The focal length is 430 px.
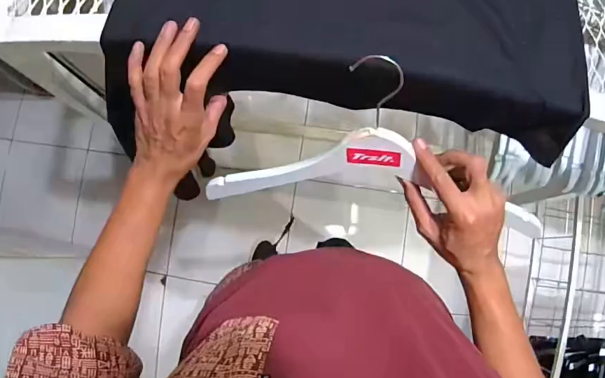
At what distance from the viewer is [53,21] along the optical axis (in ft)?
1.323

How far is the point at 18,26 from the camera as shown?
40.3cm

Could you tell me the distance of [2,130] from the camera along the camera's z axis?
1.458m

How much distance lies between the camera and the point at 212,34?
0.394m

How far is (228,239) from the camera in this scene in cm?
149.4

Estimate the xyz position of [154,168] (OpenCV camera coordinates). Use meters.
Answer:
(-0.155, -0.022, 0.434)

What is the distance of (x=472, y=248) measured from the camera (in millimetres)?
409

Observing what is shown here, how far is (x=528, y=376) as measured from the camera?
0.388 meters

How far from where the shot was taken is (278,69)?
1.306 ft

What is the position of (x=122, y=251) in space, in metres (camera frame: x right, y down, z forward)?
(-0.180, 0.062, 0.403)

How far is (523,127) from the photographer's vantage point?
409mm

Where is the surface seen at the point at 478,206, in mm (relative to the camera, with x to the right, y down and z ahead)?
(169, 16, 391)

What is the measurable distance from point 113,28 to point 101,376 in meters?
0.337
